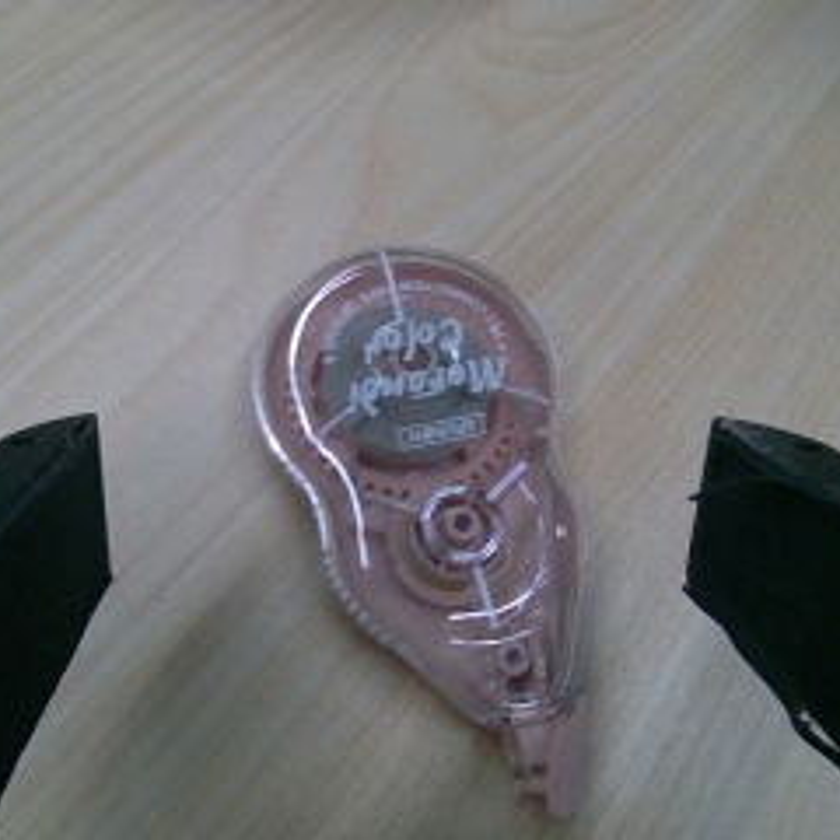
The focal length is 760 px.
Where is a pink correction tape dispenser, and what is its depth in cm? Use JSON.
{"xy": [407, 372], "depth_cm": 12.6}
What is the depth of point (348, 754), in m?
0.11
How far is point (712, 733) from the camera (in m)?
0.12
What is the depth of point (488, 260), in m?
0.16
